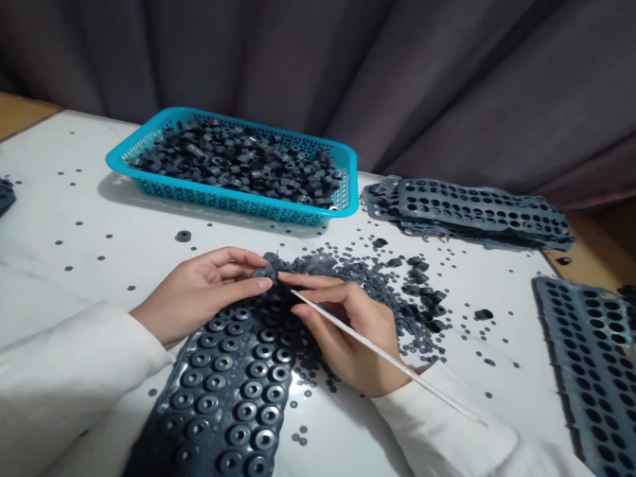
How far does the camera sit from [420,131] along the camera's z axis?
443 mm

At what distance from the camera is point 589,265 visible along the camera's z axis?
19.66 inches

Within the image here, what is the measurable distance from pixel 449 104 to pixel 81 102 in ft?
1.720

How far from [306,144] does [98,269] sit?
34.7 centimetres

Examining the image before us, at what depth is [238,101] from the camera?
0.403m

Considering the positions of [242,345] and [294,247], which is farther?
[294,247]

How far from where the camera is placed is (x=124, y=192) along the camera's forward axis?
0.331 metres

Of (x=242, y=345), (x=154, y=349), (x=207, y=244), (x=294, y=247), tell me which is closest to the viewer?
(x=154, y=349)

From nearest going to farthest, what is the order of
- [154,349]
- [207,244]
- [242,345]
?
1. [154,349]
2. [242,345]
3. [207,244]

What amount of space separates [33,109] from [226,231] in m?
0.371

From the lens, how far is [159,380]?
0.730ft

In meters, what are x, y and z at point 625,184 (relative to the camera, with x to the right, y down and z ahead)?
(0.487, -0.116, 0.514)

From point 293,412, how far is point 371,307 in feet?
0.428

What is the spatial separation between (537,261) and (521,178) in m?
0.196

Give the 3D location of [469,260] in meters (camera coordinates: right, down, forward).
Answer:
(0.209, 0.039, 0.435)

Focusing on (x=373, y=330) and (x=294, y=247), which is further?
(x=294, y=247)

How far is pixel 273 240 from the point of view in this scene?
349mm

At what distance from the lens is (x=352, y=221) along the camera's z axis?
1.368 ft

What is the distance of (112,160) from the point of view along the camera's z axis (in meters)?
0.283

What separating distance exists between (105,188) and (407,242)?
39.6cm

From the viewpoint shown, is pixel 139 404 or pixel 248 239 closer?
pixel 139 404

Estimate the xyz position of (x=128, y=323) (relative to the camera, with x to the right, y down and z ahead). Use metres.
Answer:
(-0.126, 0.074, 0.188)

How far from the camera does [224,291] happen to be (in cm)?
22.2
